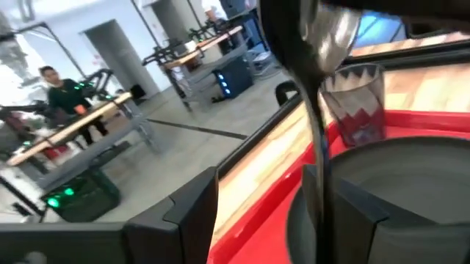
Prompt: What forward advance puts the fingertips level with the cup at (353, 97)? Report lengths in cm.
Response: Around 23.0 centimeters

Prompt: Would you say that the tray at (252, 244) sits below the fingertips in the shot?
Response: Yes

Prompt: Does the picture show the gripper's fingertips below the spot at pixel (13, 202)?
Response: No

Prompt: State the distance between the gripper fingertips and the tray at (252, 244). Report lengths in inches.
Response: Around 10.1 inches

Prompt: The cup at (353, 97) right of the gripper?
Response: Yes

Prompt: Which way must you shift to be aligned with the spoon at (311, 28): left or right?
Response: Right

